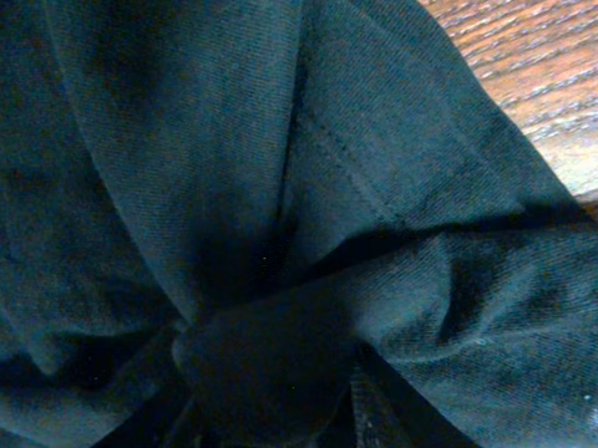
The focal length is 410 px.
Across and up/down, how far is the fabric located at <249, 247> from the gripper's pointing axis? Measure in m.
left by 0.009 m and up by 0.026 m
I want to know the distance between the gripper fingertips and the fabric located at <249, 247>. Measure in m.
0.030 m
